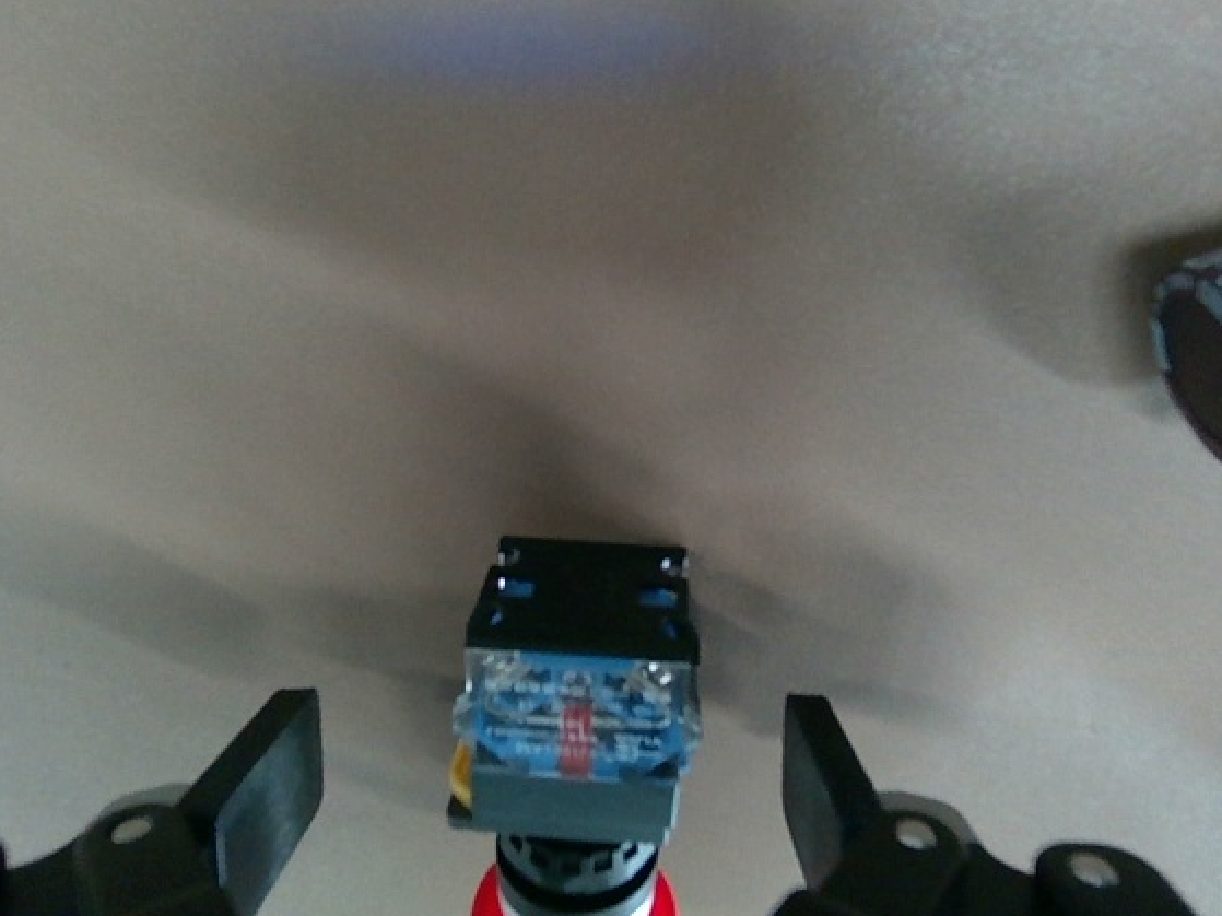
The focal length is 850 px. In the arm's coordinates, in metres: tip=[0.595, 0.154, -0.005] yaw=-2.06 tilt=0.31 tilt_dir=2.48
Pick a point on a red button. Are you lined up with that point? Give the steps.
Red button: pixel (565, 724)
Going straight down, the gripper lands at: (559, 717)
Offset right in the picture ≈ 0.005 m
Offset up in the picture ≈ 0.027 m
Picture right, in the arm's axes = (cos(yaw), sin(yaw)) = (cos(-2.06), sin(-2.06)) = (-0.470, -0.883)
Picture up, in the arm's axes = (-sin(yaw), cos(yaw)) = (0.883, -0.470)
Move = offset right × picture right + offset up × picture up = 0.005 × (-0.470, -0.883) + 0.027 × (0.883, -0.470) = (0.021, -0.017) m
New position = tip + move = (0.595, 0.154) + (0.021, -0.017) = (0.616, 0.137) m
Distance to move = √(0.021² + (-0.017)²) = 0.027 m
Lined up (within 0.02 m)? 0.027 ≥ 0.02, so no
